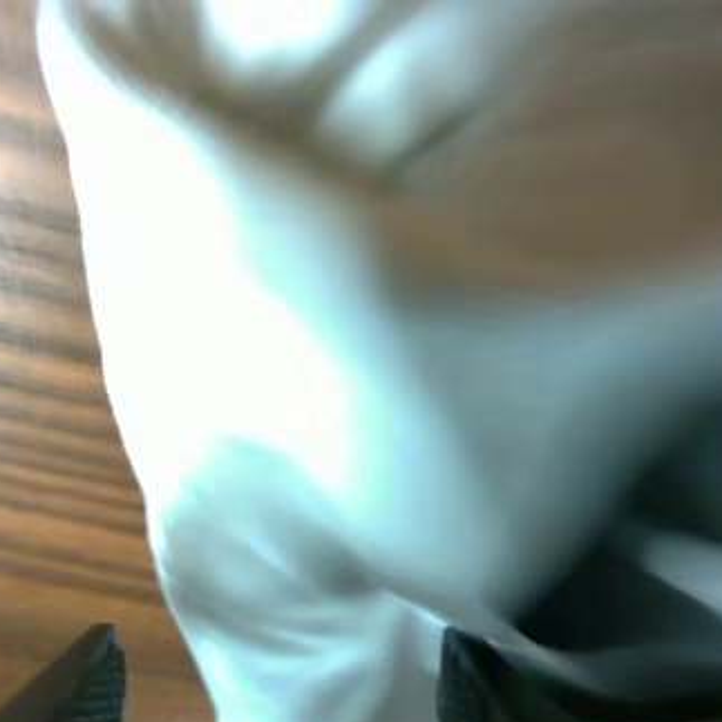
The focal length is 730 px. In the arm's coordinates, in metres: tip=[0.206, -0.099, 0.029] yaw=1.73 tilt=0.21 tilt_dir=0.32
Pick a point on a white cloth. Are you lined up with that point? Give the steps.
White cloth: pixel (477, 222)
Spot straight below the gripper: (276, 481)
Offset right in the image ≈ 0.027 m
Offset up in the image ≈ 0.044 m
Image right, in the arm's axes = (cos(yaw), sin(yaw)) = (cos(1.73), sin(1.73)) = (-0.159, 0.987)
Image up, in the arm's axes = (-sin(yaw), cos(yaw)) = (-0.987, -0.159)
Move = offset right × image right + offset up × image up = 0.027 × (-0.159, 0.987) + 0.044 × (-0.987, -0.159) = (-0.048, 0.020) m
New position = tip + move = (0.206, -0.099) + (-0.048, 0.020) = (0.158, -0.079) m
Distance to move = √((-0.048)² + 0.020²) = 0.052 m
Lined up (within 0.02 m)? 0.052 ≥ 0.02, so no
